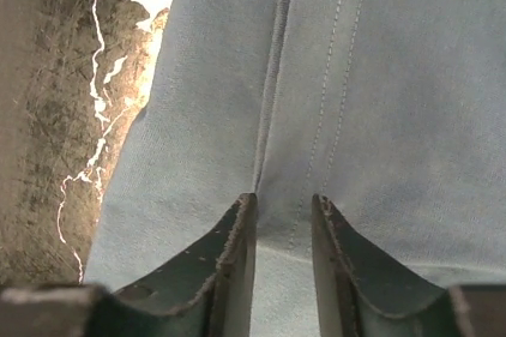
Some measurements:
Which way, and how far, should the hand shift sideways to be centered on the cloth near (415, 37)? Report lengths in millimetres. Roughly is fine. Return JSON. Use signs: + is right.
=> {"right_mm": 39}
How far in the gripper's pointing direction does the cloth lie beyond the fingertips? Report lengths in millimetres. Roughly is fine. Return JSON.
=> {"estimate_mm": 31}
